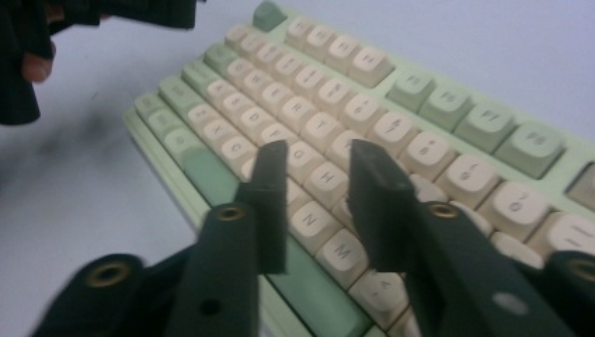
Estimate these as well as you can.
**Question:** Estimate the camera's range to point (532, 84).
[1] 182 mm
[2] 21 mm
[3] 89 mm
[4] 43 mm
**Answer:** 1

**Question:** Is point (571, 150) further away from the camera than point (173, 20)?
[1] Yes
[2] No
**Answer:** 2

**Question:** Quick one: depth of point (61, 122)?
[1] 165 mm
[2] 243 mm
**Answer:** 2

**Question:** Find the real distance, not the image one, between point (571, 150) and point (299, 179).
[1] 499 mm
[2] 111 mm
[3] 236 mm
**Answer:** 2

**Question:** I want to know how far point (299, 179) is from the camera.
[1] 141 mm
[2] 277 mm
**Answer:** 1

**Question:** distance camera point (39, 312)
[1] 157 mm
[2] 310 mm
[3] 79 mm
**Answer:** 1

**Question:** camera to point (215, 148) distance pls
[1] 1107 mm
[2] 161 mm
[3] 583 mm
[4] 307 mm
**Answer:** 2

